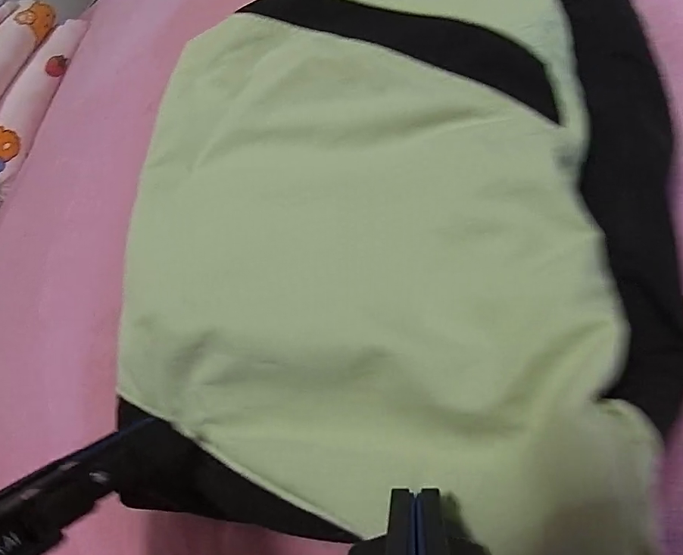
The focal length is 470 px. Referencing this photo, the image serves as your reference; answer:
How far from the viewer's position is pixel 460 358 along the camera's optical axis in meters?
0.132

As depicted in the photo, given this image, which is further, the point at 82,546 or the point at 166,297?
the point at 82,546

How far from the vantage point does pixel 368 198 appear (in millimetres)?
173

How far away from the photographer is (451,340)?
13.5cm

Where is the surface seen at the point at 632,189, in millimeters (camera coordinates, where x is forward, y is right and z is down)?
(121, 86, -31)

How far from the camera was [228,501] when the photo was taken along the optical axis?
175mm

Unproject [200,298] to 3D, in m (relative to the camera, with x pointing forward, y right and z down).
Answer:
(0.198, -0.062, 0.007)

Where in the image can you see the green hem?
(525, 541)

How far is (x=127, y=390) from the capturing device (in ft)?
0.747

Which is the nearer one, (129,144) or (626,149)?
(626,149)

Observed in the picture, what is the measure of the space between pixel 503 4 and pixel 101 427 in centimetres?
38.1

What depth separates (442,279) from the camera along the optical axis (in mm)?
144

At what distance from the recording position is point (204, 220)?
0.224 metres

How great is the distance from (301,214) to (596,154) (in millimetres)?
112

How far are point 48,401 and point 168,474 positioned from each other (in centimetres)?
34.2

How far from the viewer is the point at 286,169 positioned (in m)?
0.206

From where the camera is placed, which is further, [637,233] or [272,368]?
[272,368]

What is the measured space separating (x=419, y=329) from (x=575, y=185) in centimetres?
6.8
